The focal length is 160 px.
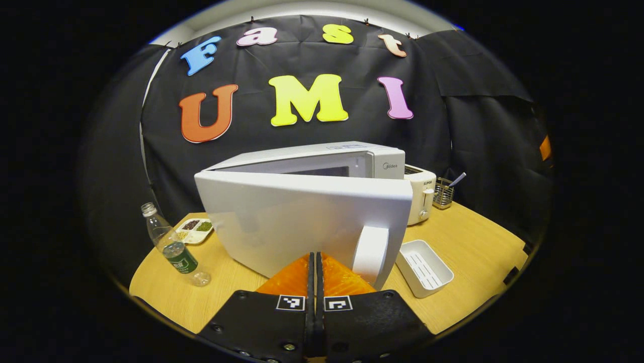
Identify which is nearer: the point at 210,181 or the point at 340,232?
the point at 340,232

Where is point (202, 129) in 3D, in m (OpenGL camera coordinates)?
(-0.499, 0.259, -0.511)

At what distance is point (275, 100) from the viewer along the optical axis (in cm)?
57.5

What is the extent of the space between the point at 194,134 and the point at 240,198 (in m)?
0.613

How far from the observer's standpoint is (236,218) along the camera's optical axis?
191 millimetres

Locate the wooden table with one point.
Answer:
[478, 242]

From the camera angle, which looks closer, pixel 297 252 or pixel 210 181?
pixel 297 252

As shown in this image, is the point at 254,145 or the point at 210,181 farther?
the point at 254,145

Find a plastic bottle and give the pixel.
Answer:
(173,247)

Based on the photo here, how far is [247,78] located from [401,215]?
0.782 meters

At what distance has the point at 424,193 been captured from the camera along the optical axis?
0.333 meters

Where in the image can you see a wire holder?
(444, 192)

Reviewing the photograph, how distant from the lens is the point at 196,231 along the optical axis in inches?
15.10

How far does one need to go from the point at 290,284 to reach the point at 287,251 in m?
0.087

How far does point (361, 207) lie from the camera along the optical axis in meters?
0.115

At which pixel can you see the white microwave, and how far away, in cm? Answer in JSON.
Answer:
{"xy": [352, 153], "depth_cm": 28.0}

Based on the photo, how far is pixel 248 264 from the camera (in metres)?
0.256

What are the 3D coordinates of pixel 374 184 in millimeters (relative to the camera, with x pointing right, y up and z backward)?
(42, -1, -117)

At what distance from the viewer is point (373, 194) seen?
10.9cm

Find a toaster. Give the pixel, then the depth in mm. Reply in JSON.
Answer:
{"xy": [420, 194], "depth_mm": 337}

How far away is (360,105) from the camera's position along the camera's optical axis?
64.9 cm

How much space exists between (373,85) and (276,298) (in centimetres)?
88.9

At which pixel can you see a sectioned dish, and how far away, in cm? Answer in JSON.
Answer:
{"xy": [193, 229], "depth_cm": 38.7}
